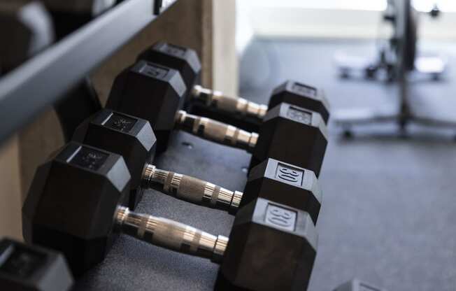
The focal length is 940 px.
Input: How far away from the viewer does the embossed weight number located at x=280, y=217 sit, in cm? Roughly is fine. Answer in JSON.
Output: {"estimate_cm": 99}
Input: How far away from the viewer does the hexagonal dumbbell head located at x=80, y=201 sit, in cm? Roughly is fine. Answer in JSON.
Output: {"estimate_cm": 95}
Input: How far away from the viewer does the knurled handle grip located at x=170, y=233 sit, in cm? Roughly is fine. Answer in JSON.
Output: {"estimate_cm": 102}
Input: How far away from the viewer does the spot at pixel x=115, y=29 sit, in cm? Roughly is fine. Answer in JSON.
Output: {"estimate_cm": 87}
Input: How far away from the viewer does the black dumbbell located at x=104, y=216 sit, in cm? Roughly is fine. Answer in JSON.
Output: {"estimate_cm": 97}
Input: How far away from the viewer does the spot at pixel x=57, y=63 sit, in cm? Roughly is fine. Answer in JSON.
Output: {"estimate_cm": 76}
